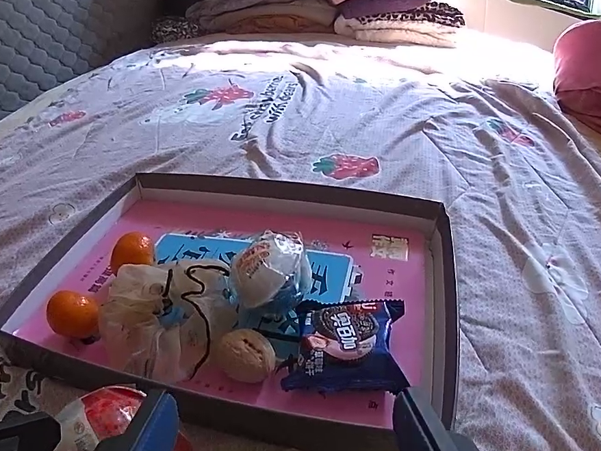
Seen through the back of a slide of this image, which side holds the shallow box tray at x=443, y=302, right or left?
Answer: left
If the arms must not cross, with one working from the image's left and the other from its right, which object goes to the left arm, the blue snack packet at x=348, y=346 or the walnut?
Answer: the walnut
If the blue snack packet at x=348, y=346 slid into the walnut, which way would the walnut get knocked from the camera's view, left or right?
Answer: left
